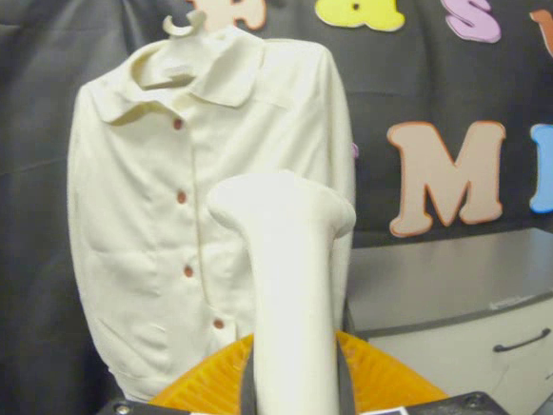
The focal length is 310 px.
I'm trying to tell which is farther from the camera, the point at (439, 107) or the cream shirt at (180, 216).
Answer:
The point at (439, 107).
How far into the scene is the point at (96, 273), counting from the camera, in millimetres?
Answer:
About 384mm.
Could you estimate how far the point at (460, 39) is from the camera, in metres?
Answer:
About 0.599m.
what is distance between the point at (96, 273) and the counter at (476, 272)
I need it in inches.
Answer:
About 22.5in.
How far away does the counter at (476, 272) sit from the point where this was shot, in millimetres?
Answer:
About 410mm.
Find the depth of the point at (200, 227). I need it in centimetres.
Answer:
About 36.0cm.
